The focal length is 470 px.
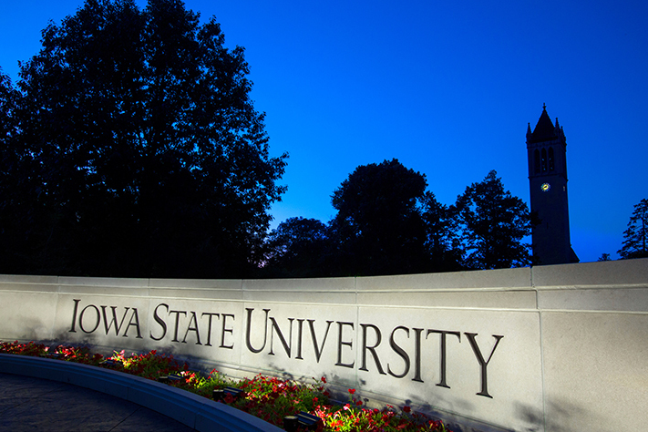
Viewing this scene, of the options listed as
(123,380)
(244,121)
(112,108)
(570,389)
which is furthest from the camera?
(244,121)

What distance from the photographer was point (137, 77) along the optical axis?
724 inches

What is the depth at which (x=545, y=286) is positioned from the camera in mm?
4122

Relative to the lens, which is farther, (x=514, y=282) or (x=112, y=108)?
(x=112, y=108)

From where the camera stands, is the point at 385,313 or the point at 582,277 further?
the point at 385,313

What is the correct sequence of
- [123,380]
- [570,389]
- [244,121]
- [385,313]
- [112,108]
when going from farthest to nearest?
[244,121], [112,108], [123,380], [385,313], [570,389]

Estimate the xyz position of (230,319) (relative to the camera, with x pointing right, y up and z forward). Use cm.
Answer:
(-154, -170, 774)

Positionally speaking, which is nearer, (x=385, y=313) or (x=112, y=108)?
(x=385, y=313)

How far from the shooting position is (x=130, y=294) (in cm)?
921

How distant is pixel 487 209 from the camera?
155 ft

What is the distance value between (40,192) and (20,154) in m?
2.46

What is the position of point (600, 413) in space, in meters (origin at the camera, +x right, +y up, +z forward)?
(2.15, -1.54, 3.67)

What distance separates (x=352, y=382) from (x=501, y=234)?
43613 mm

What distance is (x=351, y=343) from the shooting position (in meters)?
5.98

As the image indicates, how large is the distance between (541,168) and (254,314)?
254 feet

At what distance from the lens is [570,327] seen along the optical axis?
3.96m

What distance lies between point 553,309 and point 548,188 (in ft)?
249

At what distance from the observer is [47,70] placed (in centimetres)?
1662

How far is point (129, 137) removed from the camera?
17.7 metres

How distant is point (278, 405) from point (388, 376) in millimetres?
1352

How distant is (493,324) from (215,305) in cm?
490

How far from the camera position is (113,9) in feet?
60.9

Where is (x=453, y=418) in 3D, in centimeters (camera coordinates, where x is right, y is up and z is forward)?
(129, -203, 472)
